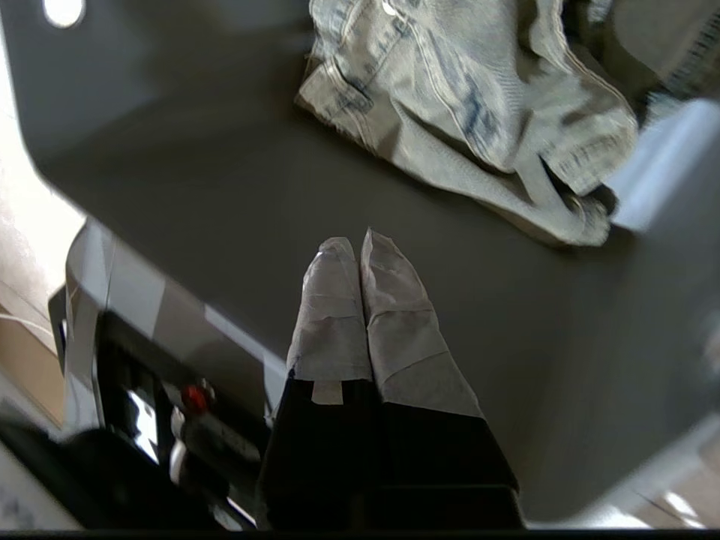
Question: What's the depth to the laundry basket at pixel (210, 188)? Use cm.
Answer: Approximately 34.7 cm.

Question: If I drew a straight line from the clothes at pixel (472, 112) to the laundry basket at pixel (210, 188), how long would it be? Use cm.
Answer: Approximately 20.4 cm.

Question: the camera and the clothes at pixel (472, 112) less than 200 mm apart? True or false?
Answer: False.

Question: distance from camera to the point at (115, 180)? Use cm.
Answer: Approximately 31.7 cm.

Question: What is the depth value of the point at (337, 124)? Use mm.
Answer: Approximately 474 mm.

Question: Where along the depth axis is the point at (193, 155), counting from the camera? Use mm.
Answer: Approximately 374 mm.

